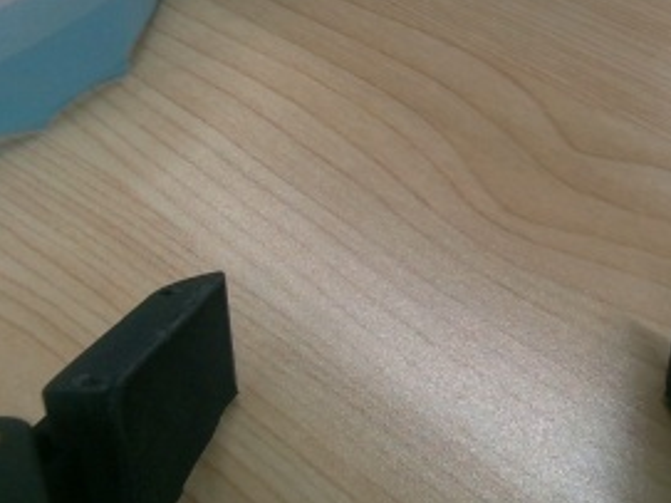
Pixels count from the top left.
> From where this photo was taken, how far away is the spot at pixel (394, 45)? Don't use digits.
One hundred fifty millimetres.
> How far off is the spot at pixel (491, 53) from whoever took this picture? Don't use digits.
One hundred forty-four millimetres.
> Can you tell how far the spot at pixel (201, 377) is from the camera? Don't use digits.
Eighty-one millimetres.
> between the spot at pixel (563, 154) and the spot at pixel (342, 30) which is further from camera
The spot at pixel (342, 30).
